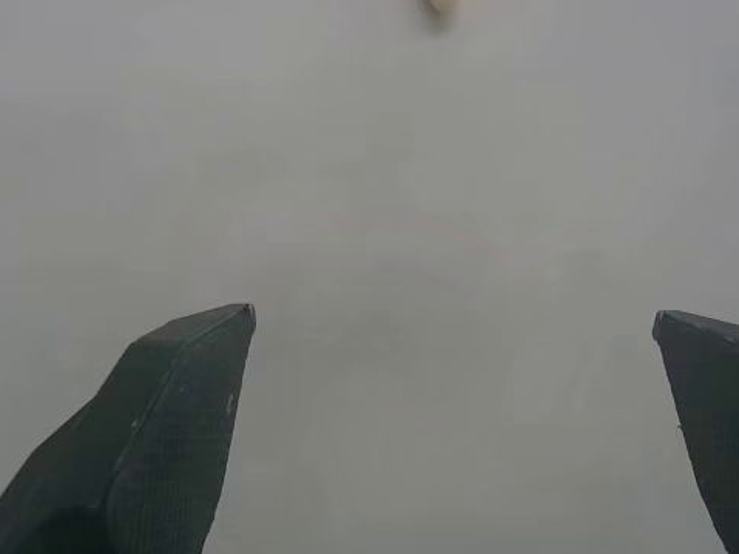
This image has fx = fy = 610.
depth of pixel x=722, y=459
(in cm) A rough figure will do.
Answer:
Around 8 centimeters.
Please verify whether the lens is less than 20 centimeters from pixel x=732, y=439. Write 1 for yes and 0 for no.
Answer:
1
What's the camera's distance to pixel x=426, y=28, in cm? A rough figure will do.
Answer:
Around 17 centimeters.
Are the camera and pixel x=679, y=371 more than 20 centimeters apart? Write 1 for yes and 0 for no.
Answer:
0
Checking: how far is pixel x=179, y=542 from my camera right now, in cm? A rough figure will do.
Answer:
Around 7 centimeters.
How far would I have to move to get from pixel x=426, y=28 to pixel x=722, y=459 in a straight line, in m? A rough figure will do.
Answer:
Around 0.14 meters.
